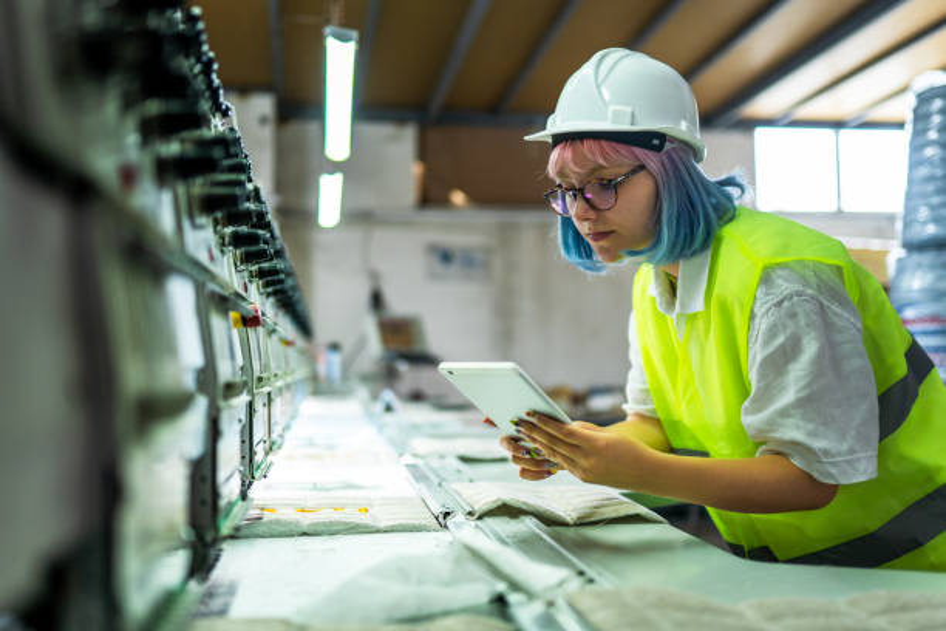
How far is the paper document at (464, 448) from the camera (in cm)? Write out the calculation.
Edge pixels: (409, 448), (504, 448)
Actual size ~ 29.9 cm
Apparent size = 504 - 409 = 95 px
Focal length ~ 700 px
Distance from the camera = focal length * actual size / apparent size = 700 * 29.9 / 95 = 220.3 cm
